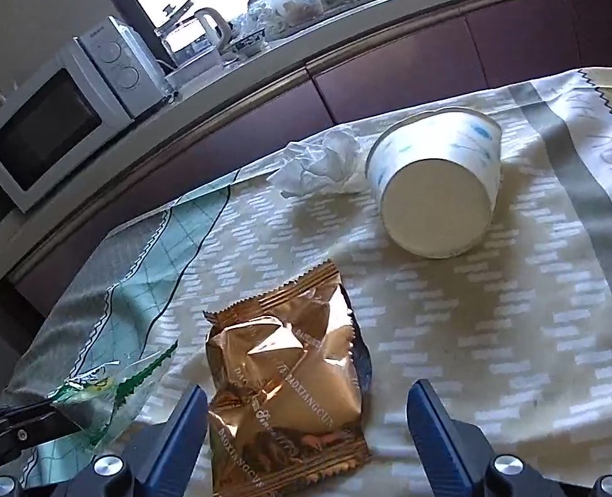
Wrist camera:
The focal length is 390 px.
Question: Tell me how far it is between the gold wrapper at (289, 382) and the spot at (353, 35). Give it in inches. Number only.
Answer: 24.6

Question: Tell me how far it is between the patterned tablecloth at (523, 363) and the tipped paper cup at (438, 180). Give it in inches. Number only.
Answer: 3.2

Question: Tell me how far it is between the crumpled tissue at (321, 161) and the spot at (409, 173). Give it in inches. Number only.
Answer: 4.2

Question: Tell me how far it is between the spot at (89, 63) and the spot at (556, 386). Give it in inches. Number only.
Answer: 34.5

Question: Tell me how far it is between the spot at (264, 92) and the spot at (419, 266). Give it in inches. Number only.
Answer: 20.5

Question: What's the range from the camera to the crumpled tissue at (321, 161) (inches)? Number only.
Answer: 10.1

